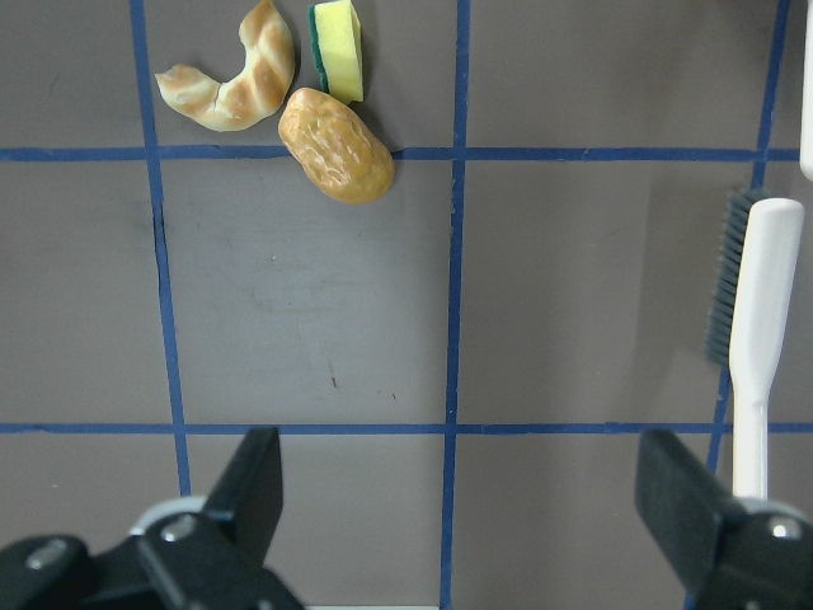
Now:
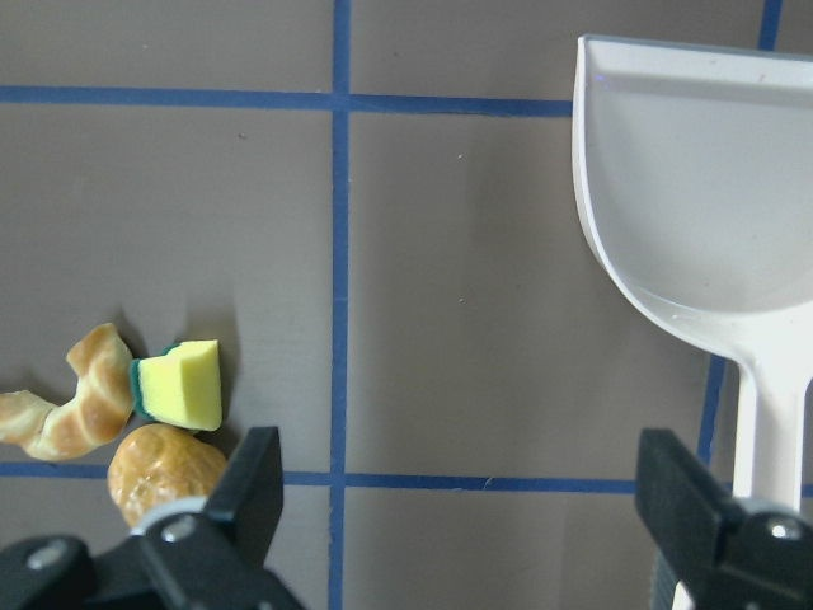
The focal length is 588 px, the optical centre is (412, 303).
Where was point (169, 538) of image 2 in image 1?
on the gripper
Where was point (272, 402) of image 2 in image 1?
[405, 82]
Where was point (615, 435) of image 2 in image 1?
[693, 108]
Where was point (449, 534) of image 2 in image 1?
[552, 200]
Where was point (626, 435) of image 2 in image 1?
[703, 108]
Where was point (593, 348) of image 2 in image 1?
[677, 30]
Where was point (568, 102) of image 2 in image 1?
out of view
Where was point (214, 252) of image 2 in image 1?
out of view
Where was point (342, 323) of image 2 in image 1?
[466, 7]
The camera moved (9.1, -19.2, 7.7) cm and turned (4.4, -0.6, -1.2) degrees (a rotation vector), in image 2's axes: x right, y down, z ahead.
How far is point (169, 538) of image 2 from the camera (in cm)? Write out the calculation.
Match in image 1: it moves with the camera, so can't triangulate
Estimated depth: about 9.3 cm
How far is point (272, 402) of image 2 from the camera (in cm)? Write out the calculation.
Match in image 1: (405, 82)
Lens distortion: small
Corrected for the turn = (405, 82) rotated by (-4.4, 0.6, 1.2) degrees = (415, 132)
Shift in y = 132 - 402 = -270 px
Pixels from centre = 132 - 303 = -171 px
Depth = (focal length * move down - pixels from centre * move ahead) / shift = (588 * (-19.2) - (-171) * 7.7) / (-270) = (-11289.6 - (-1316.7)) / (-270) = -9972.9 / (-270) = 36.9 cm
